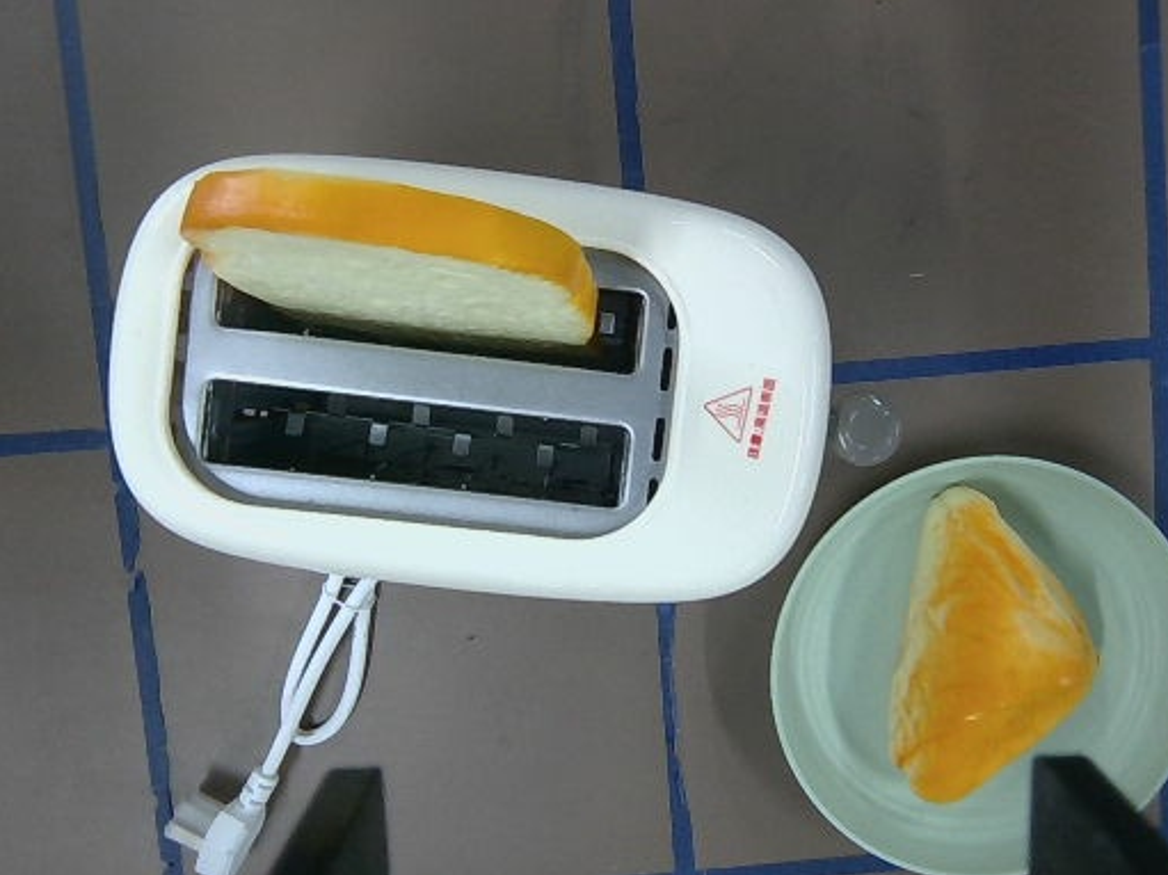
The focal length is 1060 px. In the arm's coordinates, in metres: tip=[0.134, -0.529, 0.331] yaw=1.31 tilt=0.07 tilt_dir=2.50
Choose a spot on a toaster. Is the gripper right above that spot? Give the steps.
Toaster: pixel (634, 467)
Where the gripper would land: (648, 562)
Offset right in the picture ≈ -0.004 m
Offset up in the picture ≈ 0.029 m
Picture right, in the arm's axes = (cos(yaw), sin(yaw)) = (cos(1.31), sin(1.31)) = (0.258, 0.966)
Picture up, in the arm's axes = (-sin(yaw), cos(yaw)) = (-0.966, 0.258)
Move = offset right × picture right + offset up × picture up = -0.004 × (0.258, 0.966) + 0.029 × (-0.966, 0.258) = (-0.029, 0.004) m
New position = tip + move = (0.134, -0.529) + (-0.029, 0.004) = (0.105, -0.525) m
Distance to move = √((-0.029)² + 0.004²) = 0.029 m
Lined up (within 0.02 m)? 0.029 ≥ 0.02, so no
